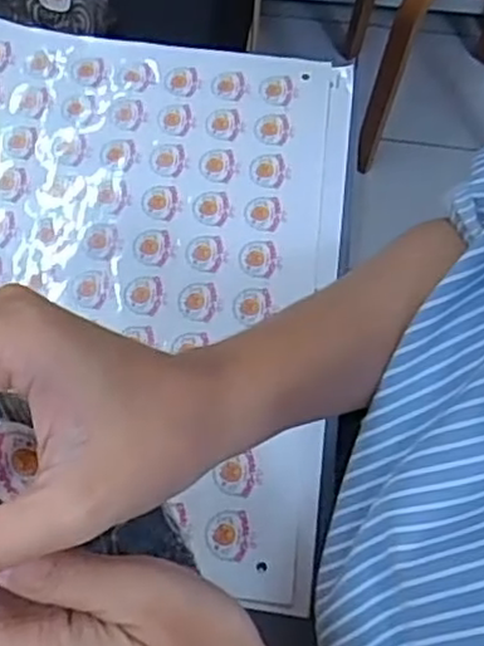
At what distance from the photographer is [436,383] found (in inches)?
12.06

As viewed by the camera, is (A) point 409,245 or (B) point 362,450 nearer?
(B) point 362,450

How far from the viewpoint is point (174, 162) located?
1.532 ft

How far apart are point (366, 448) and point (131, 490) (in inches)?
5.20

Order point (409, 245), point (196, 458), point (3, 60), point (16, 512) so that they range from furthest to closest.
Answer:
1. point (3, 60)
2. point (409, 245)
3. point (196, 458)
4. point (16, 512)

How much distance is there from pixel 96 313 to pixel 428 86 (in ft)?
4.831

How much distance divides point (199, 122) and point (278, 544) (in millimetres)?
252

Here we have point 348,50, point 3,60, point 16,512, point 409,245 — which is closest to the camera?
point 16,512

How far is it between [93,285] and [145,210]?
0.056 metres

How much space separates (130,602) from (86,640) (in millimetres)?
16

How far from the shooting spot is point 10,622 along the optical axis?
0.738 ft

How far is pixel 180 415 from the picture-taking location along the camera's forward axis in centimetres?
23.7

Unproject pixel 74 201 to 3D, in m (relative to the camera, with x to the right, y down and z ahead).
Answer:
(-0.098, -0.071, 0.452)

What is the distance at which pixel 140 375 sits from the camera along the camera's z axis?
0.769 feet

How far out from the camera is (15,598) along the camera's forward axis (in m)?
0.229

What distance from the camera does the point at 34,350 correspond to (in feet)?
0.695

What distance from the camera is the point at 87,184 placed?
1.501ft

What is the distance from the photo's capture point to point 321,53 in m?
1.709

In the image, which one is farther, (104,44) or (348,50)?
(348,50)

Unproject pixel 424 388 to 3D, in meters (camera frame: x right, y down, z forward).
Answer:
(0.069, 0.025, 0.310)

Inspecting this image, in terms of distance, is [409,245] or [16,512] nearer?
[16,512]

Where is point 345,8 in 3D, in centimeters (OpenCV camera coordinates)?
(22.6, -69.2, 171.7)

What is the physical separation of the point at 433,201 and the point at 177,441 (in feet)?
4.816
